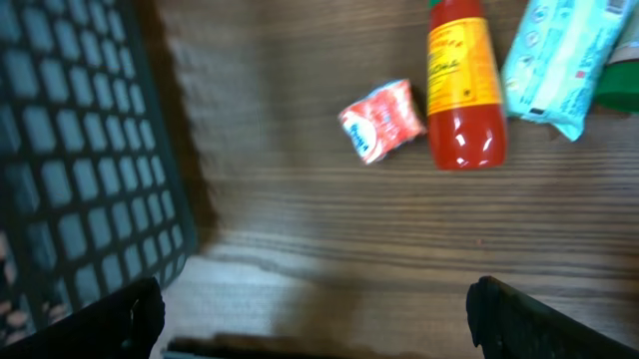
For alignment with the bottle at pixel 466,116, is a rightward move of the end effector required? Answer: Yes
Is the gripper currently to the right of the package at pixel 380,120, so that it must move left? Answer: No
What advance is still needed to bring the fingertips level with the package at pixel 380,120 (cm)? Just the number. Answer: 22.0
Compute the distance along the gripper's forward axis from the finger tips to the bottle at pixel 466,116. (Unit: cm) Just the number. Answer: 18.5
